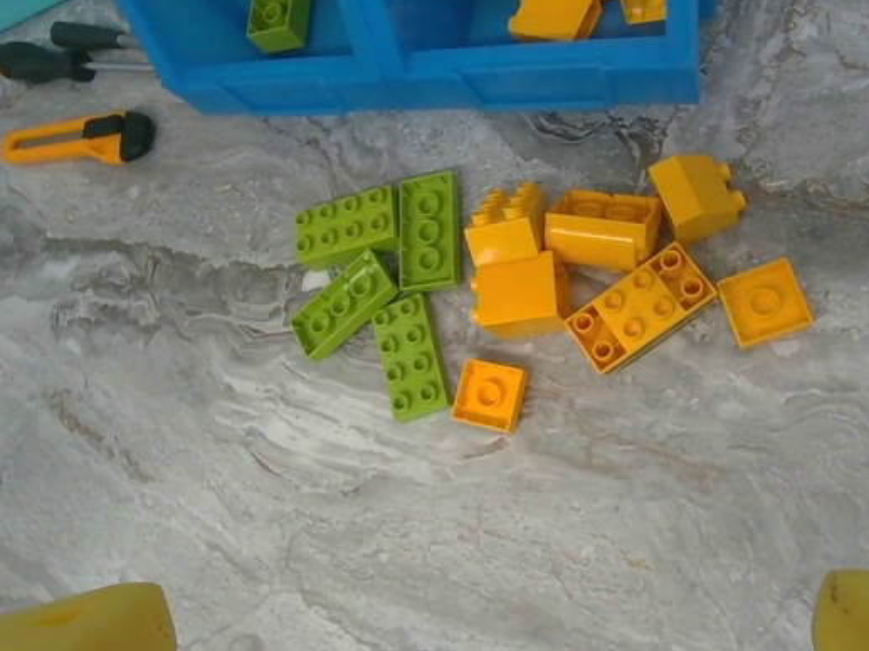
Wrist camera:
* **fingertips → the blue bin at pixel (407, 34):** 0.306m
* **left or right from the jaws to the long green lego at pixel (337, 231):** left
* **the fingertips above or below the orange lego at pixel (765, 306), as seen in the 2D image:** below
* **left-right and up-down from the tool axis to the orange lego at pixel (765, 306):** right by 0.123m / down by 0.031m
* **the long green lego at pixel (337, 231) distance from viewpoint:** 0.368m
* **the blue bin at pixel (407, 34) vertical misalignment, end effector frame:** up by 0.079m
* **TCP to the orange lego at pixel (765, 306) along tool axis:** 0.202m
